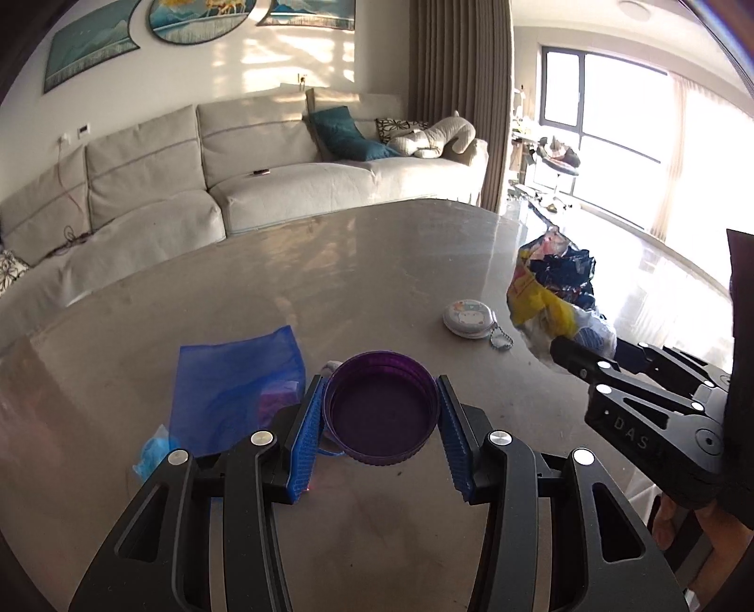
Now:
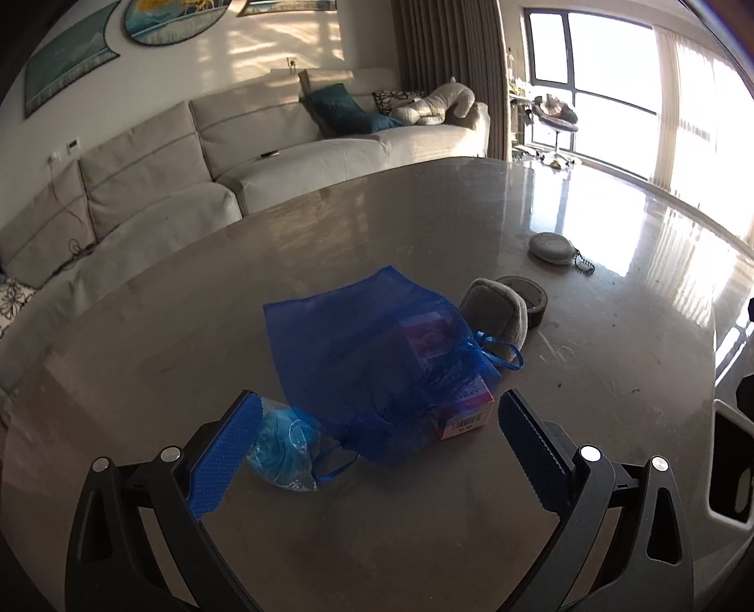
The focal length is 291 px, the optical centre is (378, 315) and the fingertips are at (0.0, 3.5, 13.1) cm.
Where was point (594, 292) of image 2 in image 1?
[498, 374]
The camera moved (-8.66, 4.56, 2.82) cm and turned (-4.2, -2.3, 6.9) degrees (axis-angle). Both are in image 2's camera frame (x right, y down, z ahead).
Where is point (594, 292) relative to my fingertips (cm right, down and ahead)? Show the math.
Same point in image 1: (498, 374)
Lens distortion: too large to triangulate
Depth by eye ≈ 23.3 cm
Right of the camera ≈ 21.8 cm
Down from the camera ≈ -2.4 cm
Offset = (right, down, depth) − fingertips = (21.8, -2.4, 23.3) − (0.0, 3.5, 13.1) = (21.8, -5.9, 10.2) cm
Between the fingers? no
